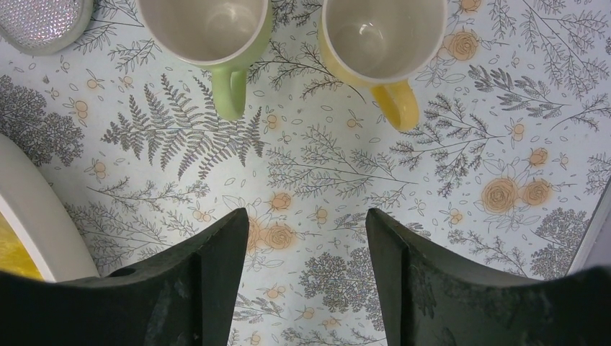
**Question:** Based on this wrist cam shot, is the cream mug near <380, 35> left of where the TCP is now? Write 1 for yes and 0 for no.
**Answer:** 0

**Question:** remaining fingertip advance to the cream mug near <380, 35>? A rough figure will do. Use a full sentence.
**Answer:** The forward offset of the cream mug near <380, 35> from the gripper's fingertips along the gripper's pointing direction is 21 centimeters.

